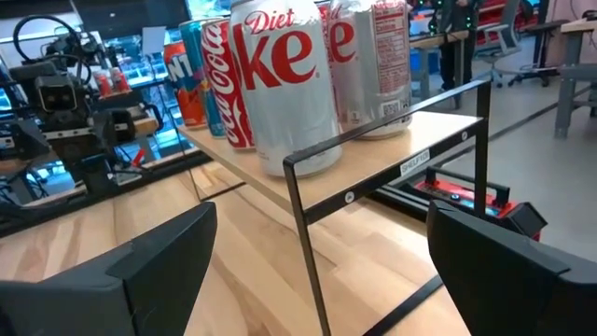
- To center the gripper's aim on the silver Diet Coke can at (284, 84), which vertical direction in the camera picture?
- up
- How far in front of the tool tip does the silver Diet Coke can at (284, 84) sit along the tool axis, ignoring sideways offset?
- 116 mm
- The silver Diet Coke can at (284, 84) sits on which side of the fingers, left or right?
- left
